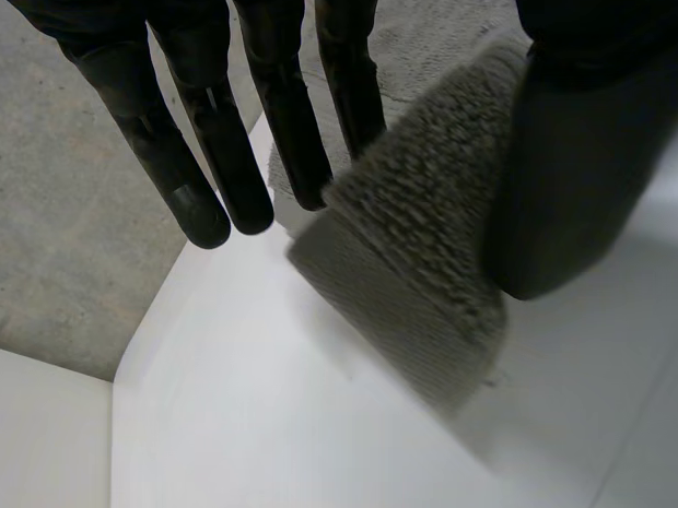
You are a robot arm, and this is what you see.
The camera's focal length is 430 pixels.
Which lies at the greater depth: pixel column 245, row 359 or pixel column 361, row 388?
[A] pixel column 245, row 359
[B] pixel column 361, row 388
[A]
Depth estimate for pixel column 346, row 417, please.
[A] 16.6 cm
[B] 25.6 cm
[A]
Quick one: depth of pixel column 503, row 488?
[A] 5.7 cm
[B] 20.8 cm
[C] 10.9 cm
[C]
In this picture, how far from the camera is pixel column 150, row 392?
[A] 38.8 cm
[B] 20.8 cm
[A]
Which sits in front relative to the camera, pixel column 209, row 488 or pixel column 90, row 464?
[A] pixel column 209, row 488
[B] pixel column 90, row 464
[A]
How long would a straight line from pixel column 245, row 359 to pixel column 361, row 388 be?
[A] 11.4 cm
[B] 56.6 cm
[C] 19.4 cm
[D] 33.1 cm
[A]
